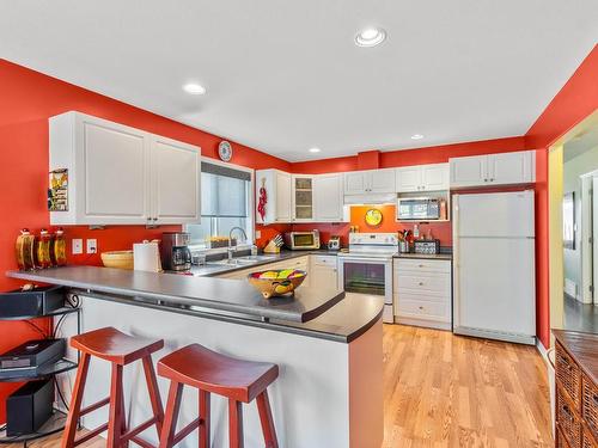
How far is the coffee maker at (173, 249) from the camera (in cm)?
288.9
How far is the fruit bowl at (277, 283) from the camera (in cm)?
130.2
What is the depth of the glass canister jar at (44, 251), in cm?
208.6
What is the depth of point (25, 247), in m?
1.996
